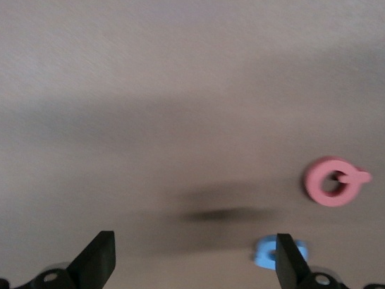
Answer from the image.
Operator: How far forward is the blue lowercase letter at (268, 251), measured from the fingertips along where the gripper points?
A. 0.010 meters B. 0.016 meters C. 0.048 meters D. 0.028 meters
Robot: D.
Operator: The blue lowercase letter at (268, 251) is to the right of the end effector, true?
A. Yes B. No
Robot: A.
